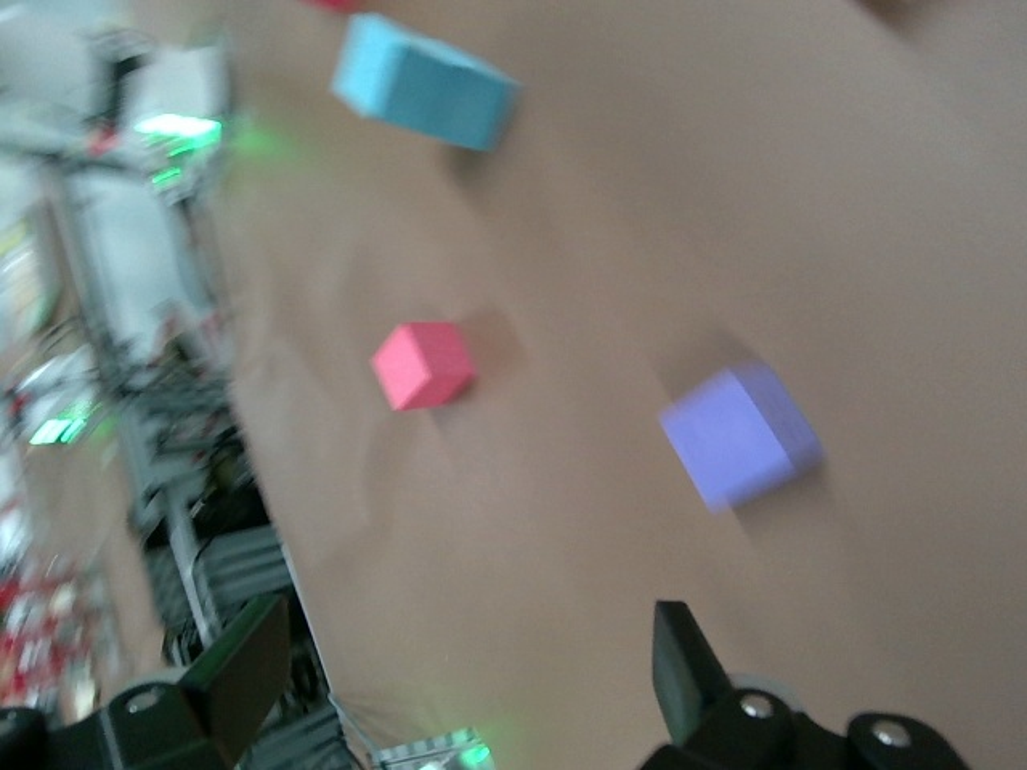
[request] To stack the blue block @ (743, 440) on top of the red block @ (422, 364), which way across the picture must the blue block @ (743, 440) be moved, left or right?
(A) right (B) left
[reply] B
[request] If this photo were rotated a quarter turn anticlockwise, which part would the blue block @ (743, 440) end up in, bottom or top?
(A) bottom (B) top
[reply] B
[request] Which of the blue block @ (743, 440) or the red block @ (422, 364) could the wrist camera touch with a shorter straight move?
(A) the blue block (B) the red block
[reply] A
[request] If the red block @ (422, 364) and the blue block @ (743, 440) were lined up directly in front of the lens without changing how far each is from it, which would stay fully visible, the red block @ (422, 364) or the blue block @ (743, 440)?
(A) the blue block (B) the red block
[reply] A
